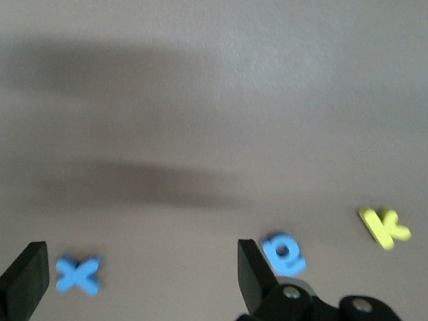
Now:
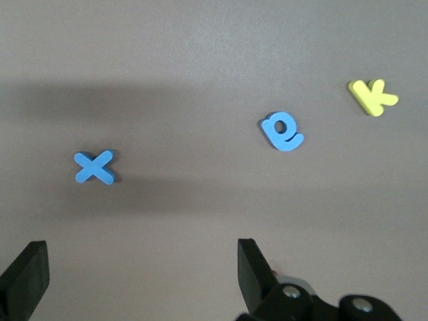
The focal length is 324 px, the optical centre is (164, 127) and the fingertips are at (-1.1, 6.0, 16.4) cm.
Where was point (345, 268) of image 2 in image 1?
out of view
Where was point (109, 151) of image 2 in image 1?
[95, 260]
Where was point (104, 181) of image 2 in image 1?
[86, 292]
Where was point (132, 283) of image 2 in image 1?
out of view
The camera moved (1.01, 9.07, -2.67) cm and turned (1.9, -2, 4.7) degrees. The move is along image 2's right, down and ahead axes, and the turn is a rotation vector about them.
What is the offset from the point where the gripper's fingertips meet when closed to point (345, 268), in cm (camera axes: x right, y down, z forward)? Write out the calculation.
Match in image 1: out of view, so can't triangulate
Estimated depth ≈ 27.8 cm
Right of the camera ≈ 15.8 cm
Down from the camera ≈ 12.3 cm
From the fingertips = (right, down, depth) - fingertips = (15.8, 12.3, 27.8) - (-1.1, 6.0, 16.4) = (16.9, 6.3, 11.4) cm
Would the fingertips close on that exact spot? no
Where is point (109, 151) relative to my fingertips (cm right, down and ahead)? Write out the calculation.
Match in image 1: (95, 260)
Lens distortion: small
Without the rotation = (95, 260) rotated by (-1.9, 2, -4.7) degrees = (117, 277)
Disparity in y = 277 - 151 = 126 px
Pixels from centre = 277 - 127 = 150 px
Depth = (focal length * move down - pixels from centre * move ahead) / disparity = (324 * 9.07 - 150 * (-2.67)) / 126 = (2938.68 - (-400.5)) / 126 = 3339.18 / 126 = 26.5 cm
Right of the camera = (x - centre x) * depth / focal length = (109 - 164) * 26.5 / 324 = -4.5 cm
Down from the camera = (y - centre y) * depth / focal length = (151 - 127) * 26.5 / 324 = 2.0 cm
From the fingertips = (right, down, depth) - fingertips = (-4.5, 2.0, 26.5) - (-1.1, 6.0, 16.4) = (-3.4, -4.0, 10.1) cm
Would the fingertips close on that exact spot? no
